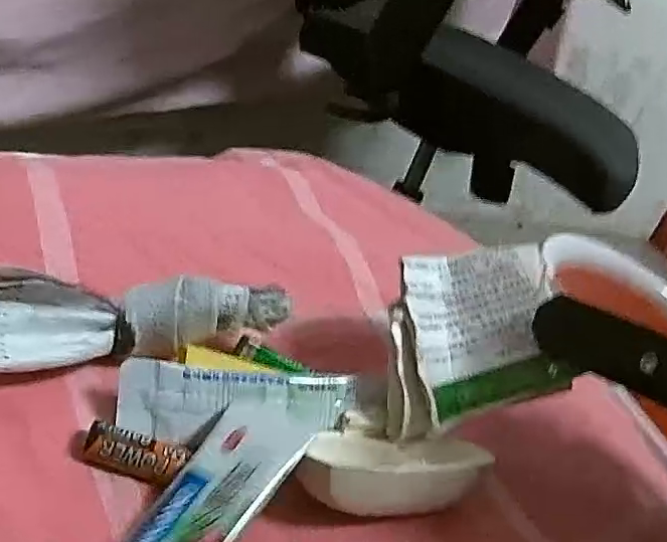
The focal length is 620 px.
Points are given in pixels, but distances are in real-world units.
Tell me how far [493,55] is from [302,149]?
1.622 ft

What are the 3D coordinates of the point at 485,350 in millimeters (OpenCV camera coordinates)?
(41, 19, 162)

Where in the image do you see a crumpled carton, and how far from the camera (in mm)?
(466,338), 163 mm

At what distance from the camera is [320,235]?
0.232 m

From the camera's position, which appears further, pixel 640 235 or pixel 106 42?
pixel 640 235

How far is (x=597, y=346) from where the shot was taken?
15.8cm

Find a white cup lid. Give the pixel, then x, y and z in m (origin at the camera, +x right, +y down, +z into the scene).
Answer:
(385,474), at (0.013, 0.045, 0.136)

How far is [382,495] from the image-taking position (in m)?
0.136

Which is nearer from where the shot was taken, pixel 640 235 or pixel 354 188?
pixel 354 188

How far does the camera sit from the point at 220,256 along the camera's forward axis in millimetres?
199

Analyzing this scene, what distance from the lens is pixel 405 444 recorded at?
14.9cm

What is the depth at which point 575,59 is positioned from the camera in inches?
56.54

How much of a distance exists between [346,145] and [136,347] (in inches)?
45.32

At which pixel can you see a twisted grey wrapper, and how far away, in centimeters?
[73, 328], 13.9 centimeters

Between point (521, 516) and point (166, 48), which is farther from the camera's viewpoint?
point (166, 48)

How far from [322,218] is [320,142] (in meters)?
1.019

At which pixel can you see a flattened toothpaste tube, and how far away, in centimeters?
[204,529], 11.1 centimeters

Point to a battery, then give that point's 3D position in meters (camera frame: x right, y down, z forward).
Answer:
(134, 454), at (-0.044, 0.040, 0.128)

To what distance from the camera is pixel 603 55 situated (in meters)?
1.477

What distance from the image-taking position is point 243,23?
0.923 meters

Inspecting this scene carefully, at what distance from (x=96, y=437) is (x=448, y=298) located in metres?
0.099

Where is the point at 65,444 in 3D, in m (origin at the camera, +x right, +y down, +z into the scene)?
(-0.059, 0.038, 0.124)
